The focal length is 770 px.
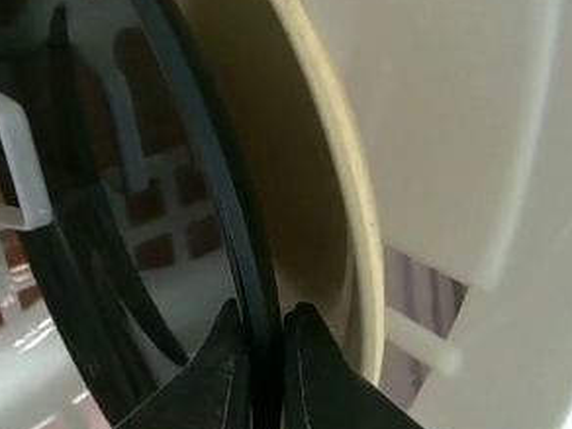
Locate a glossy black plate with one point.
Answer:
(91,114)

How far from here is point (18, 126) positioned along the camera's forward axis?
205 millimetres

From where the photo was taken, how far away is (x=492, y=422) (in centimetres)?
17.3

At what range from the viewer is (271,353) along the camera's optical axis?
0.12 meters

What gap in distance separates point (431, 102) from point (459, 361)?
0.07m

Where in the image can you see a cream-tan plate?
(267, 36)

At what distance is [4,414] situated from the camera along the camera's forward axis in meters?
0.25

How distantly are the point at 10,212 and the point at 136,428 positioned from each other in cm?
16.2

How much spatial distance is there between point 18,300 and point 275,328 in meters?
0.16

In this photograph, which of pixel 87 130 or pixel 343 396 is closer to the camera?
pixel 343 396

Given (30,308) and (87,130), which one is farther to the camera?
(30,308)

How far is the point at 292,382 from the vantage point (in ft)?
0.34

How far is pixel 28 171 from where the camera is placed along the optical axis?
21.0 centimetres

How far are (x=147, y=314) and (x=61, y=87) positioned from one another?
0.06 metres

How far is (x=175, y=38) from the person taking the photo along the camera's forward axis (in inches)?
4.63

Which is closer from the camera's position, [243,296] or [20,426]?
[243,296]

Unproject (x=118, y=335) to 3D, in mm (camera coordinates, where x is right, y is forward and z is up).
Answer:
(-46, 210, -33)

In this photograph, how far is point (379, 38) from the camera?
8.34 inches

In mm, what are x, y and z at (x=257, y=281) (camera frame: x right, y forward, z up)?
(-5, 121, -10)
